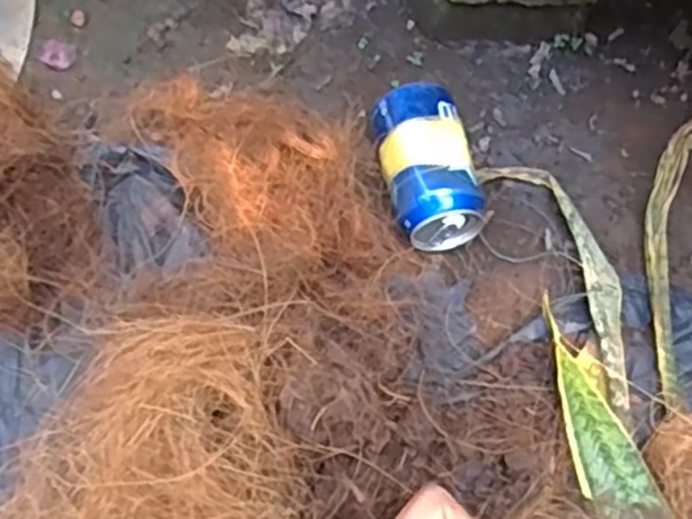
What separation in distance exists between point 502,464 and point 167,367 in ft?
0.74

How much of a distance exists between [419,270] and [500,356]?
0.280ft

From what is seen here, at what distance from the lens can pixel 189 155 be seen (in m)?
0.59

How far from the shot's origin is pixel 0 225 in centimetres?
53.7

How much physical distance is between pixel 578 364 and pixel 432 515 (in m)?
0.25

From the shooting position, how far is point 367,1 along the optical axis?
0.69 meters

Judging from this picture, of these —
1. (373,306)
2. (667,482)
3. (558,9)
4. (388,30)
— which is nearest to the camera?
(667,482)

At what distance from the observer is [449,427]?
53.5 centimetres

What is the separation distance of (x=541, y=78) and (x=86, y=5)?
396 mm

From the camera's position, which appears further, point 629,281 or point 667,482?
point 629,281

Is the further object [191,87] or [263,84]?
[263,84]

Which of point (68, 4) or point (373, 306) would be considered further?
point (68, 4)

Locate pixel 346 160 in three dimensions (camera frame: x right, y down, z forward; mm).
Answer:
(1, -68, 551)

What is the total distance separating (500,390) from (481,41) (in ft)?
0.98

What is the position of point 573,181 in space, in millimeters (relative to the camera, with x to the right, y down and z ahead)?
(179, -61, 612)

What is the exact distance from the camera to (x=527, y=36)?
638 millimetres

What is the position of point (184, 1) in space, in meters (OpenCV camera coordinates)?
(-0.138, -0.224, 0.703)

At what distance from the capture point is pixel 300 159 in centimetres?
55.7

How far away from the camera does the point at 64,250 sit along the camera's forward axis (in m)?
0.59

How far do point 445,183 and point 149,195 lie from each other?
23.0 cm

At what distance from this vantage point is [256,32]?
0.69 metres

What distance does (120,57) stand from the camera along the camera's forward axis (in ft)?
2.26

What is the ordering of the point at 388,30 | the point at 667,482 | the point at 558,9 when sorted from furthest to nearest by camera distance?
the point at 388,30 → the point at 558,9 → the point at 667,482
